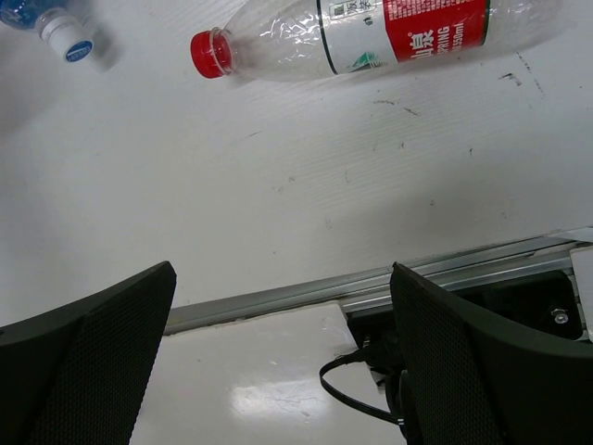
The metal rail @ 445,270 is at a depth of 327mm.
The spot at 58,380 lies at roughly 78mm from the camera.
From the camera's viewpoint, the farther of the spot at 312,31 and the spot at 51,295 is the spot at 51,295.
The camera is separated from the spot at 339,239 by 340mm.
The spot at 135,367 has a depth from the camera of 114mm.
